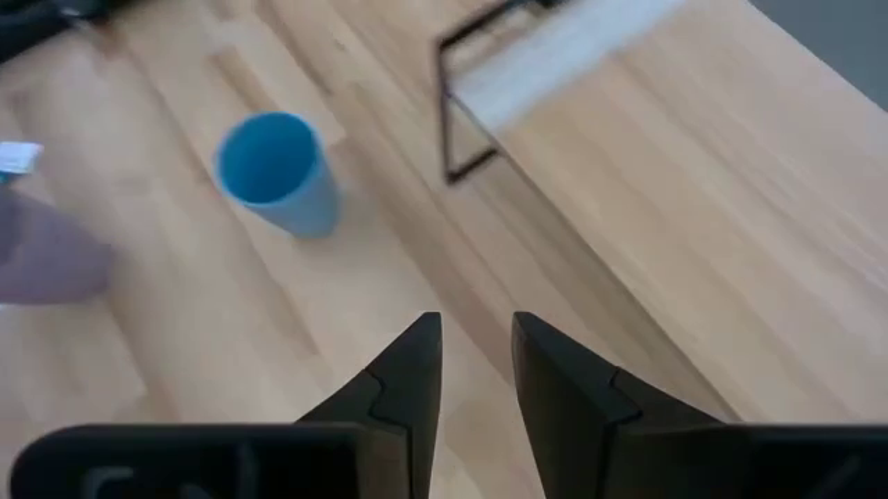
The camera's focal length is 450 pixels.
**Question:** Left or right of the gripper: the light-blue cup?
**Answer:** Left

